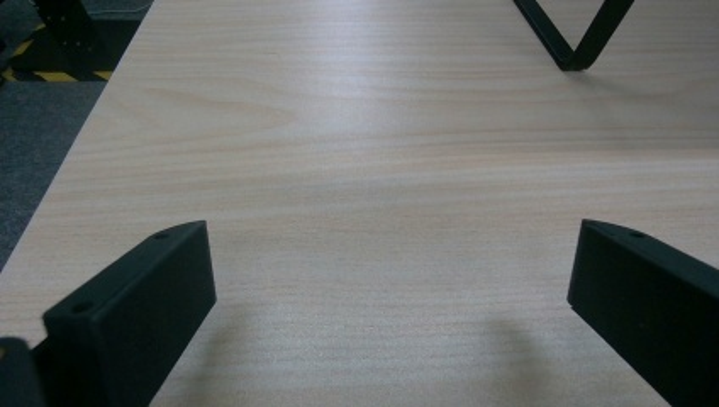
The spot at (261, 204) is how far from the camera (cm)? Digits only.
13.1

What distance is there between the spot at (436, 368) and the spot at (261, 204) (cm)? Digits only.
7.8

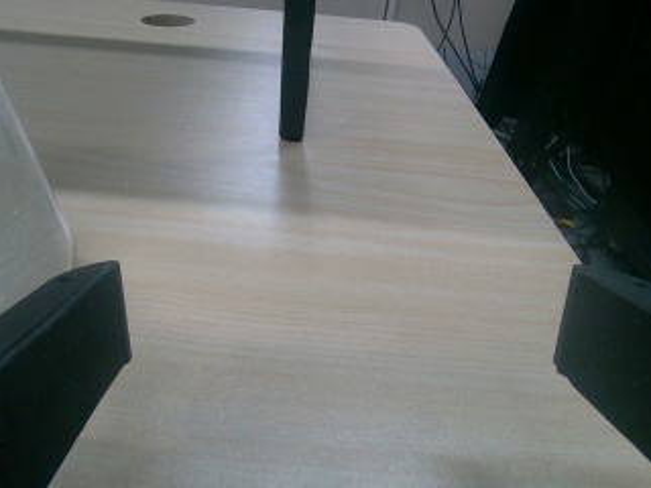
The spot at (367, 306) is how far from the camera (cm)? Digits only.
12.5

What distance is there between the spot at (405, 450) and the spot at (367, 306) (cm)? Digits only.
4.1

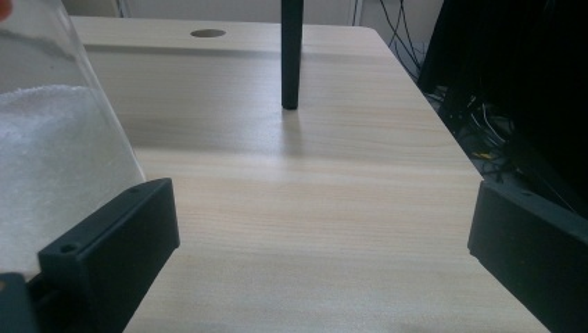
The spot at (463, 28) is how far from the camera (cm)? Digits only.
100.2

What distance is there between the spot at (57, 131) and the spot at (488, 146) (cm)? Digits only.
126.7

